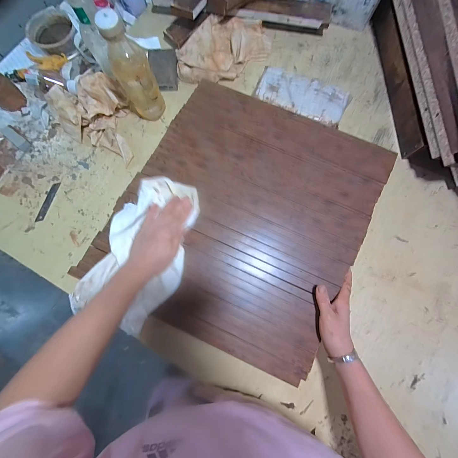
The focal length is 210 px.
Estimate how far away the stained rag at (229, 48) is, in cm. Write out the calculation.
Edges: (175, 50), (270, 50)
Actual size ≈ 25.0 cm
Size in the image = 270 - 175 = 95 px
Distance from the camera = focal length * actual size / size in the image = 210 * 25.0 / 95 = 55.3 cm
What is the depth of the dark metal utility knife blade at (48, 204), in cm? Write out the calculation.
Edges: (57, 182), (38, 222)
Actual size ≈ 10.3 cm
Size in the image = sqrt((57 - 38)^2 + (222 - 182)^2) = 44 px
Distance from the camera = focal length * actual size / size in the image = 210 * 10.3 / 44 = 49.2 cm
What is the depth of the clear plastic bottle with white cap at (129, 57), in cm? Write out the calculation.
Edges: (107, 8), (151, 120)
Actual size ≈ 24.7 cm
Size in the image = sqrt((151 - 107)^2 + (120 - 8)^2) = 120 px
Distance from the camera = focal length * actual size / size in the image = 210 * 24.7 / 120 = 43.2 cm
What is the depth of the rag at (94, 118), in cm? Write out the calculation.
Edges: (76, 83), (132, 159)
Actual size ≈ 22.3 cm
Size in the image = sqrt((132 - 76)^2 + (159 - 83)^2) = 94 px
Distance from the camera = focal length * actual size / size in the image = 210 * 22.3 / 94 = 49.8 cm
